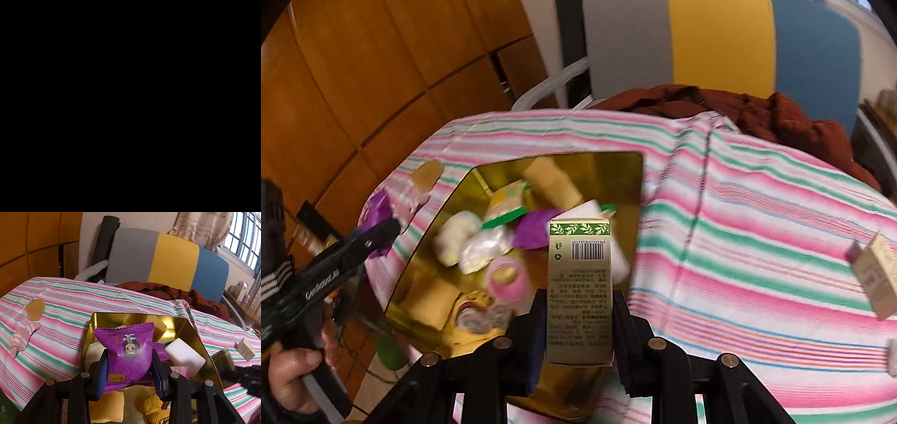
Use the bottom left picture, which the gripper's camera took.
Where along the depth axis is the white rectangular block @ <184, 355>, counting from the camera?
Approx. 23.2 centimeters
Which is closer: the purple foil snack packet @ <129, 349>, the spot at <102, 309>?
The purple foil snack packet @ <129, 349>
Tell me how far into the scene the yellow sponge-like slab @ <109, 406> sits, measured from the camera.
Approx. 14.5 centimeters
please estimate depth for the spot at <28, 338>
Approx. 22.5 centimeters
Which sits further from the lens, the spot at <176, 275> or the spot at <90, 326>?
The spot at <176, 275>
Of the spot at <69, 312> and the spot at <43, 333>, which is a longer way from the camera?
The spot at <69, 312>
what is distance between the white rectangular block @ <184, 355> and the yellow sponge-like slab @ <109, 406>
Approx. 18.3 centimeters
